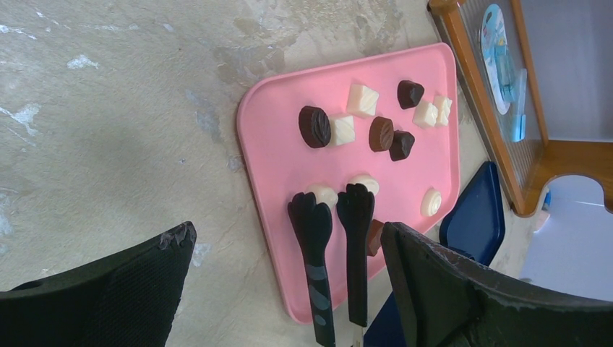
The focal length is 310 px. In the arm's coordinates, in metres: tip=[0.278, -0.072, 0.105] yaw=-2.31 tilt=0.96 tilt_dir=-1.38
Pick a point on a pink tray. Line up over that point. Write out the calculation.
Pink tray: at (288, 165)
Going straight down, the gripper lands at: (212, 199)
Offset right in the picture ≈ 0.063 m
Offset up in the picture ≈ 0.021 m
Picture right, in the arm's axes = (cos(yaw), sin(yaw)) = (cos(-2.31), sin(-2.31)) = (-0.674, -0.739)
Picture up, in the arm's axes = (-sin(yaw), cos(yaw)) = (0.739, -0.674)
Move = offset right × picture right + offset up × picture up = 0.063 × (-0.674, -0.739) + 0.021 × (0.739, -0.674) = (-0.027, -0.061) m
New position = tip + move = (0.278, -0.072) + (-0.027, -0.061) = (0.251, -0.133) m
Distance to move = √((-0.027)² + (-0.061)²) = 0.067 m
Lined up before moving (within 0.02 m)? 0.067 ≥ 0.02, so no
